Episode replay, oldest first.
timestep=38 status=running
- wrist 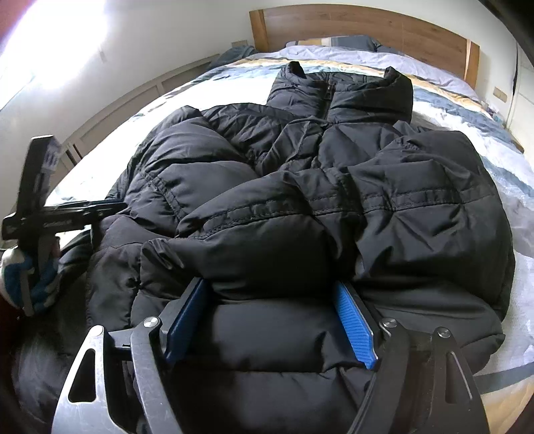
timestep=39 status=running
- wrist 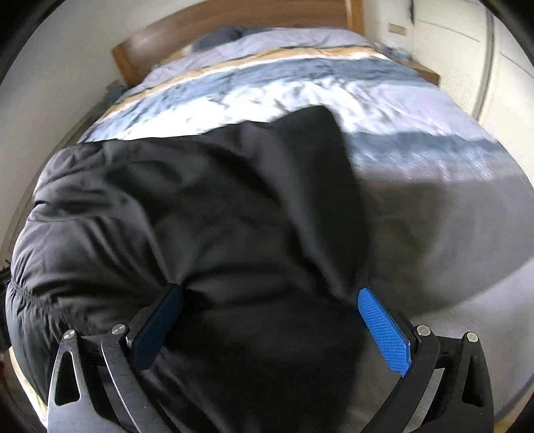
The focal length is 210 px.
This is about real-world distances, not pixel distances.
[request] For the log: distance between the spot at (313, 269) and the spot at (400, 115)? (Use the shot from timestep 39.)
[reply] They're about 0.376 m apart.
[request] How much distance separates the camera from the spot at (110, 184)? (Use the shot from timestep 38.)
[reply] Depth: 0.322 m.
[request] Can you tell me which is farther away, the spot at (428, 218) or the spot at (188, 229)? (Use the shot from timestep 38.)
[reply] That's the spot at (188, 229).
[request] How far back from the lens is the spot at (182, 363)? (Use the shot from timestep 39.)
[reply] The spot at (182, 363) sits about 0.087 m away.
